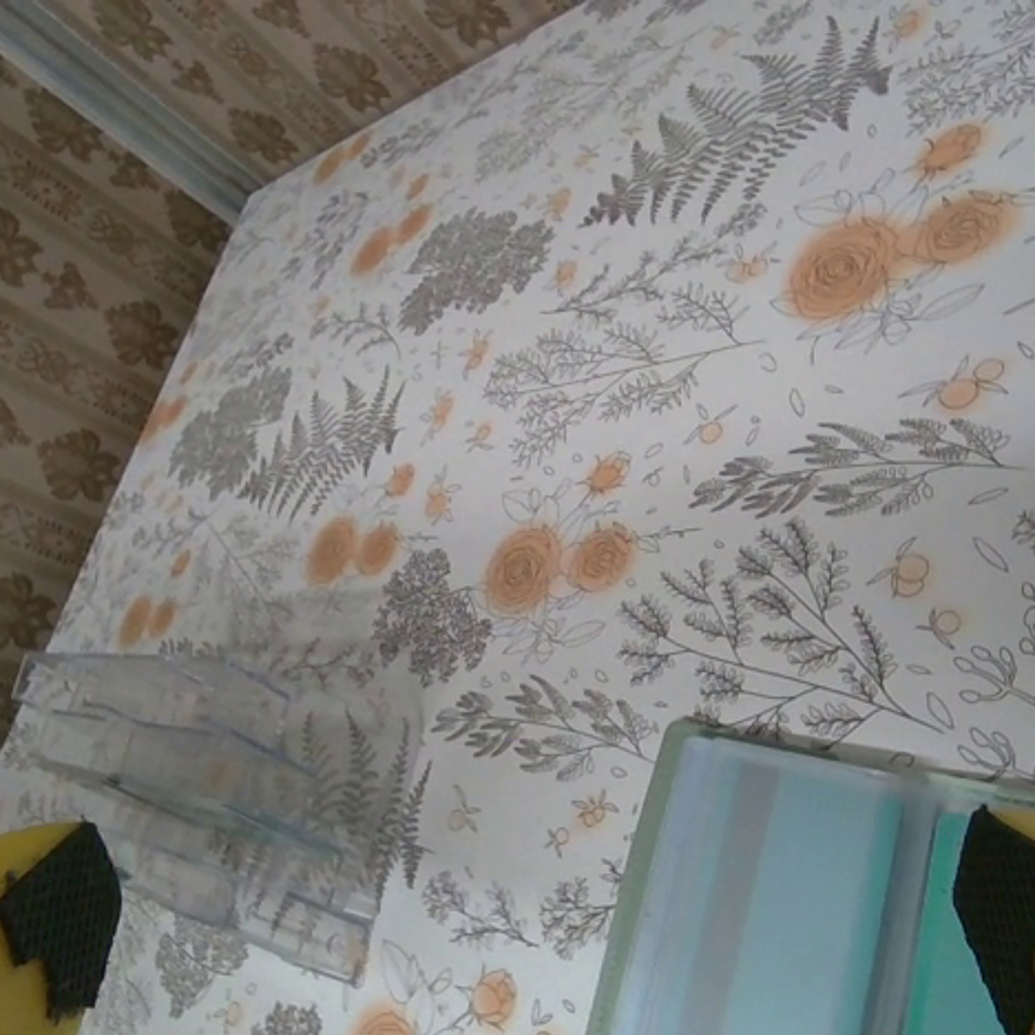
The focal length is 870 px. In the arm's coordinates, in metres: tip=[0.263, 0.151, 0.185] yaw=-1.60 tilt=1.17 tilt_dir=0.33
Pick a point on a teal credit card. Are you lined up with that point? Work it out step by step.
Teal credit card: at (932, 985)
Spot straight below the gripper: (996, 992)
Offset right in the picture ≈ -0.012 m
Offset up in the picture ≈ 0.002 m
Picture right, in the arm's axes = (cos(yaw), sin(yaw)) = (cos(-1.60), sin(-1.60)) = (-0.029, -1.000)
Picture up, in the arm's axes = (-sin(yaw), cos(yaw)) = (1.000, -0.029)
Move = offset right × picture right + offset up × picture up = -0.012 × (-0.029, -1.000) + 0.002 × (1.000, -0.029) = (0.002, 0.012) m
Goal = tip + move = (0.263, 0.151) + (0.002, 0.012) = (0.265, 0.163) m
Length of the move = √(0.002² + 0.012²) = 0.012 m
Lined up (within 0.02 m)? 0.012 < 0.02, so yes
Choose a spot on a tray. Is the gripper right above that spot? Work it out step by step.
Tray: at (202, 808)
Spot straight below the gripper: (996, 992)
Offset right in the picture ≈ -0.357 m
Offset up in the picture ≈ 0.114 m
Picture right, in the arm's axes = (cos(yaw), sin(yaw)) = (cos(-1.60), sin(-1.60)) = (-0.029, -1.000)
Picture up, in the arm's axes = (-sin(yaw), cos(yaw)) = (1.000, -0.029)
Move = offset right × picture right + offset up × picture up = -0.357 × (-0.029, -1.000) + 0.114 × (1.000, -0.029) = (0.124, 0.354) m
Goal = tip + move = (0.263, 0.151) + (0.124, 0.354) = (0.387, 0.505) m
Length of the move = √(0.124² + 0.354²) = 0.375 m
Lined up (within 0.02 m)? 0.375 ≥ 0.02, so no
